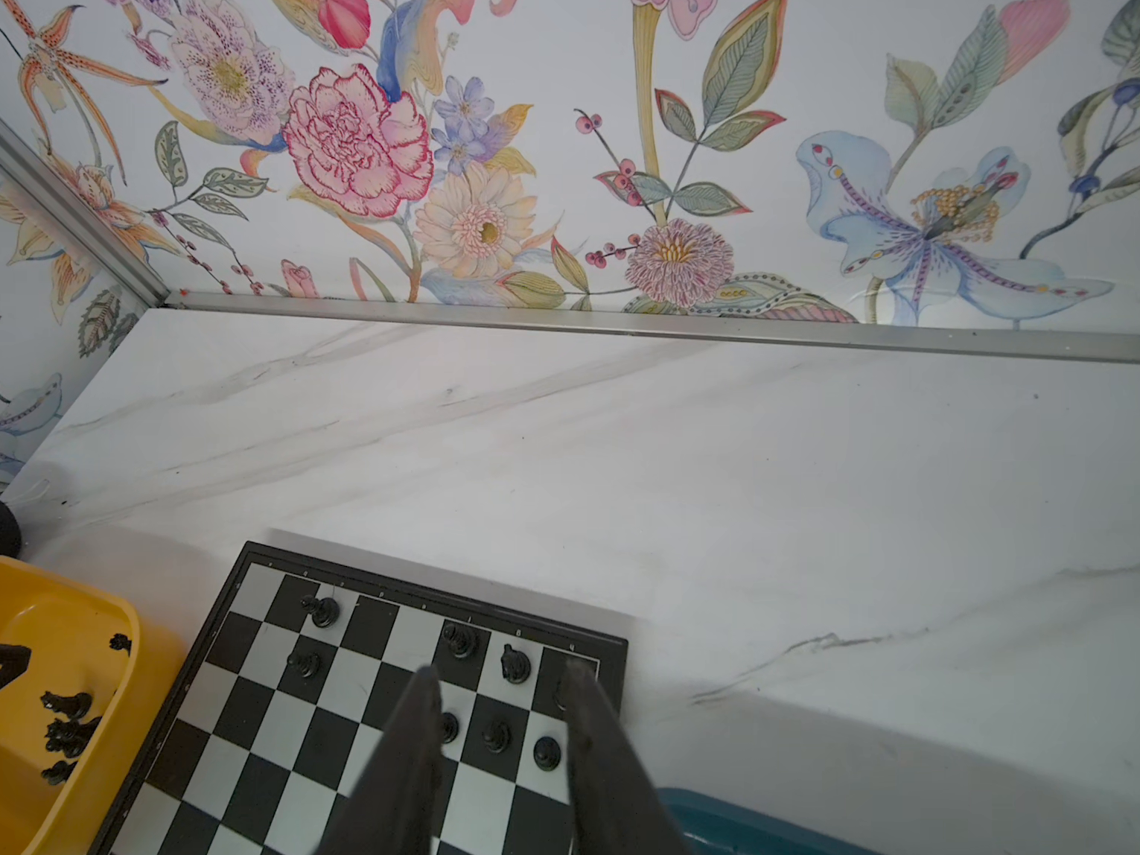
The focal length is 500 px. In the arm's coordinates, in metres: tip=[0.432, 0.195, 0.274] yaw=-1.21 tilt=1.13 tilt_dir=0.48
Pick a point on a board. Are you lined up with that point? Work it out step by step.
Board: pixel (259, 745)
Going straight down, the gripper lands at: (600, 772)
Gap right in the image ≈ -0.221 m
Gap up in the image ≈ 0.017 m
Image right, in the arm's axes = (cos(yaw), sin(yaw)) = (cos(-1.21), sin(-1.21)) = (0.353, -0.936)
Image up, in the arm's axes = (-sin(yaw), cos(yaw)) = (0.936, 0.353)
Move = gap right · image right + gap up · image up = -0.221 · (0.353, -0.936) + 0.017 · (0.936, 0.353) = (-0.062, 0.213) m
Target = tip + move = (0.432, 0.195) + (-0.062, 0.213) = (0.370, 0.408) m
Distance to move = √((-0.062)² + 0.213²) = 0.222 m
Lined up (within 0.02 m)? 0.222 ≥ 0.02, so no
